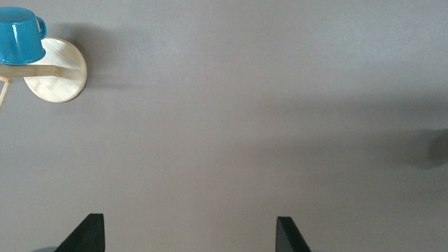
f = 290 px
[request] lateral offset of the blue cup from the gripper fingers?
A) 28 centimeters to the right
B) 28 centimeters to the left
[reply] B) 28 centimeters to the left
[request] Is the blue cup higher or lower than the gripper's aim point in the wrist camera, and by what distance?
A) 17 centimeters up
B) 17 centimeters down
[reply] A) 17 centimeters up
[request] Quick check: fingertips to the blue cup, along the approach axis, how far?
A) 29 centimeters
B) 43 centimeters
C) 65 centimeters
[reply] A) 29 centimeters
